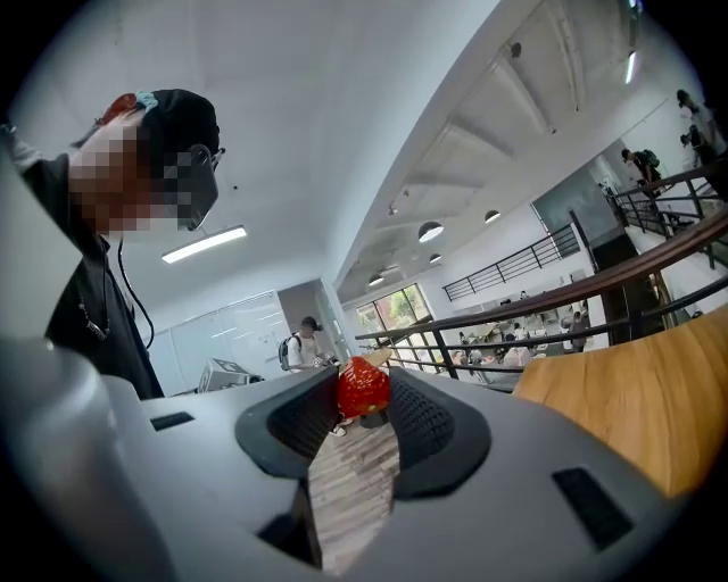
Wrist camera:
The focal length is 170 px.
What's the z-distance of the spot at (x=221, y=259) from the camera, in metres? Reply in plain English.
2.42 meters or so.
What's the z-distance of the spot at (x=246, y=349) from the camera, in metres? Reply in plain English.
2.31 meters or so.
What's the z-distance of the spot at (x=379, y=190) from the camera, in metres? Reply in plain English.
1.18 meters or so.
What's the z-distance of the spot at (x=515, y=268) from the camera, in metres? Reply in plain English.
4.33 meters or so.
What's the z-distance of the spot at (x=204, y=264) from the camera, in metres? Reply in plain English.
2.29 meters or so.
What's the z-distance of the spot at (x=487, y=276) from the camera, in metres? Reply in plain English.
5.33 meters or so.
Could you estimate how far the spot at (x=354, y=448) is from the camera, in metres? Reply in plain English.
The depth is 1.32 meters.
